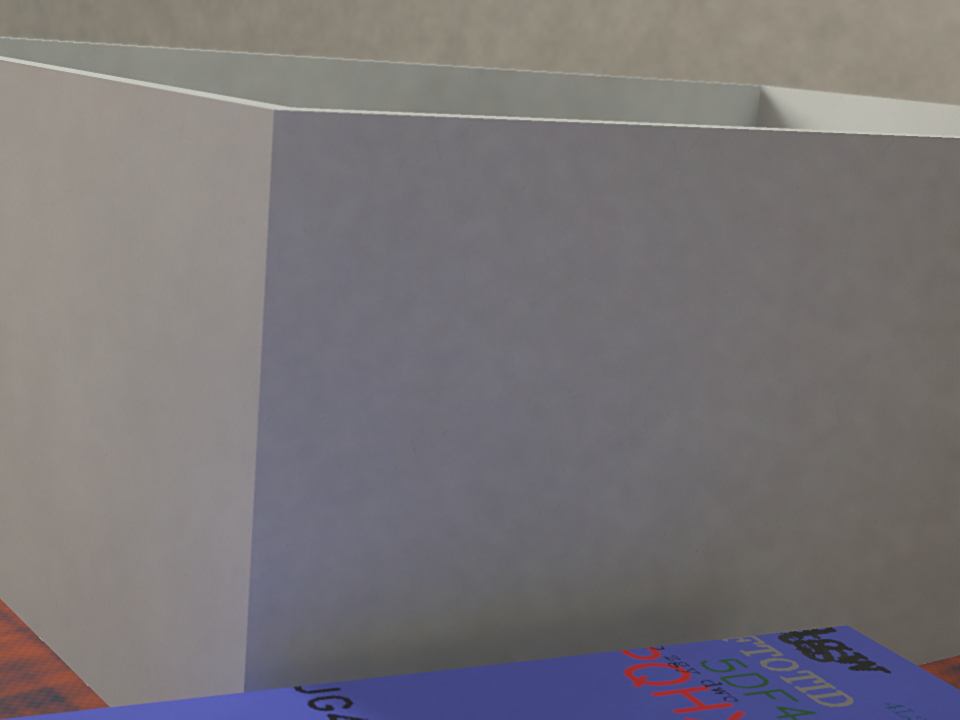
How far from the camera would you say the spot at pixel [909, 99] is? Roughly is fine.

Close to 3134 mm.

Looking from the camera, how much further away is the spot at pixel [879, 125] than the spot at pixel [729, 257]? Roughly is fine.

344 mm, approximately.

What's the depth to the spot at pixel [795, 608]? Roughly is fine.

Depth: 338 mm.

